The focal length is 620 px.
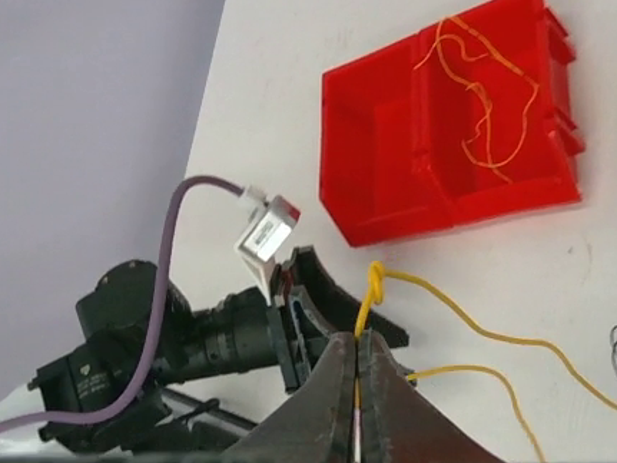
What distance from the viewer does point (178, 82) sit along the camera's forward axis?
0.992m

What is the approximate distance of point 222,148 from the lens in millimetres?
878

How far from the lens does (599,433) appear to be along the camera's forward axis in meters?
0.461

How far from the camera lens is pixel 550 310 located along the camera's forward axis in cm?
51.0

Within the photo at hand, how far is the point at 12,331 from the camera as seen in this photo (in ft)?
2.769

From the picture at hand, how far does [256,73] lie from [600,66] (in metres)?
0.471

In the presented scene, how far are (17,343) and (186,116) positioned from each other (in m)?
0.414

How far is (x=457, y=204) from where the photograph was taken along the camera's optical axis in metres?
0.542

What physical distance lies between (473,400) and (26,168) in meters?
0.642

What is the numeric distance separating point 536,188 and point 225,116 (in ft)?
1.675

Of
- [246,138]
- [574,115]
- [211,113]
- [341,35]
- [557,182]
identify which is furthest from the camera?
[211,113]

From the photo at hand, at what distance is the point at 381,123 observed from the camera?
0.684 metres

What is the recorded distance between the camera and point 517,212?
0.551 metres

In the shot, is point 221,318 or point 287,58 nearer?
point 221,318

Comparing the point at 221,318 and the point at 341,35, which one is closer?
the point at 221,318

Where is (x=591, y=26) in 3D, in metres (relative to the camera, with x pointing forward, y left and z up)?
(0.542, -0.255, 0.184)

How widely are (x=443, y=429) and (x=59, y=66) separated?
0.897 m

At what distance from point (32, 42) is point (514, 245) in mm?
671

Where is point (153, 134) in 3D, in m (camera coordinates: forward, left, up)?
(0.966, 0.232, 0.147)

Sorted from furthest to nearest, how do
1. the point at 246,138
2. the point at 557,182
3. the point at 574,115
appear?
the point at 246,138
the point at 574,115
the point at 557,182

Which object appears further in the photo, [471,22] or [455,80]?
[455,80]

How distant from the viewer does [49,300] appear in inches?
34.39

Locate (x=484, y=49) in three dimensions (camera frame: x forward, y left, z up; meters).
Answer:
(0.562, -0.162, 0.167)
